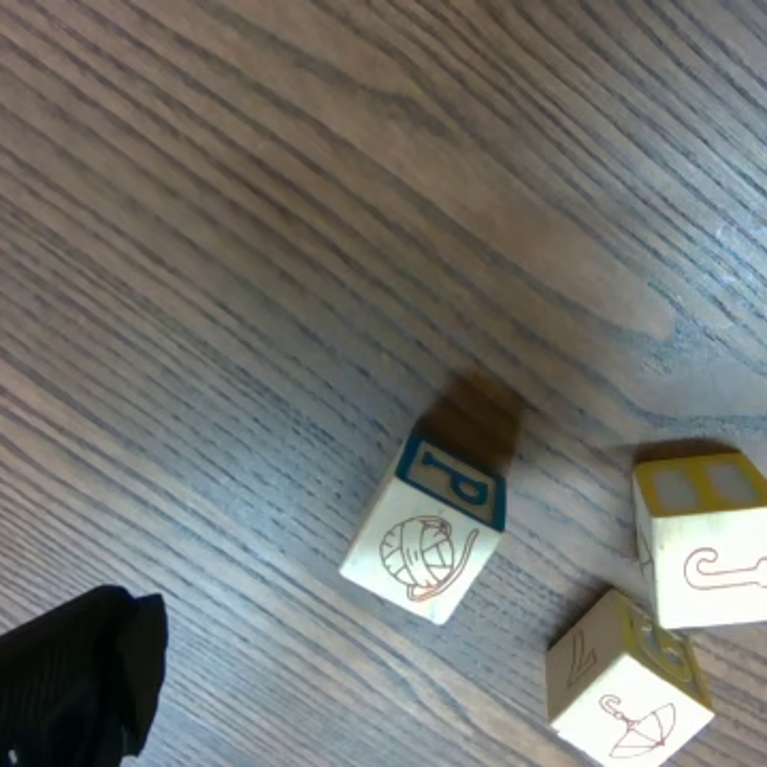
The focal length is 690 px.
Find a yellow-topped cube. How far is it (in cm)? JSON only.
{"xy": [712, 542], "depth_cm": 15.8}
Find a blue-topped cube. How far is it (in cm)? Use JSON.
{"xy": [425, 531], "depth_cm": 16.2}
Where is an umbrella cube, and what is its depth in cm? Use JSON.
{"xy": [625, 682], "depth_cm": 17.2}
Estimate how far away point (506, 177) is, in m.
0.166
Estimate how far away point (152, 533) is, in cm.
20.2
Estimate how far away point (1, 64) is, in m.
0.165
